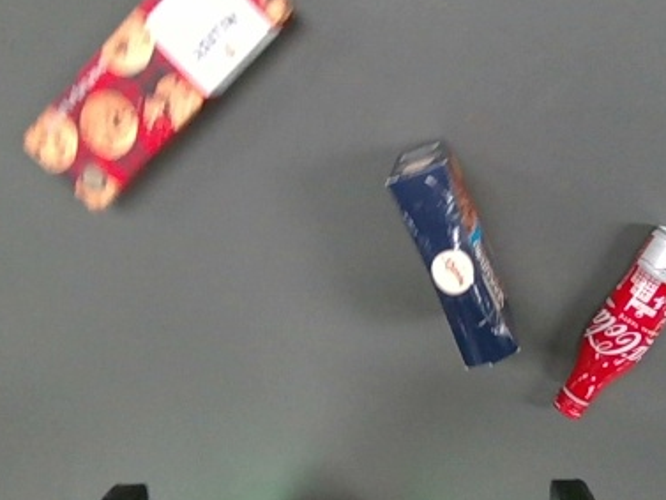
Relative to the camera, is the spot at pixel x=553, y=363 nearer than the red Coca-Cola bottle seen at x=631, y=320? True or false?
False
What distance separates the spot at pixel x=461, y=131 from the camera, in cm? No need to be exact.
51
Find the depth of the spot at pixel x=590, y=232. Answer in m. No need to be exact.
0.52
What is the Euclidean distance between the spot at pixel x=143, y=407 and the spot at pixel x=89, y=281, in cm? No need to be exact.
12
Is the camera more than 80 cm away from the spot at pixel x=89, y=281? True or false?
False
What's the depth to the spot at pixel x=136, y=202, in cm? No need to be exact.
57
